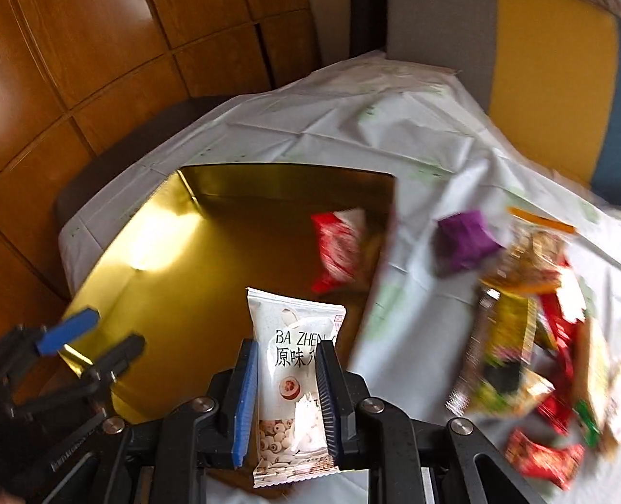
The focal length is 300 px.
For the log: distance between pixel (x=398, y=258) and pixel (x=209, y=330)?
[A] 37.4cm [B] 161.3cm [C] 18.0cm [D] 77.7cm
[C] 18.0cm
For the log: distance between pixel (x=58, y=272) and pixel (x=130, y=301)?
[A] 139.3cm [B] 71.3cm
[B] 71.3cm
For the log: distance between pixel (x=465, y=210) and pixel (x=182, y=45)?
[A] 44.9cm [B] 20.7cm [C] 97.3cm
[C] 97.3cm
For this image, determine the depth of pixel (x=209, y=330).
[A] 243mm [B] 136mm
[A] 243mm
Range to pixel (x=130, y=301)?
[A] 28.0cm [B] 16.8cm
[A] 28.0cm
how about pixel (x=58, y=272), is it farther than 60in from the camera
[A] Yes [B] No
[B] No
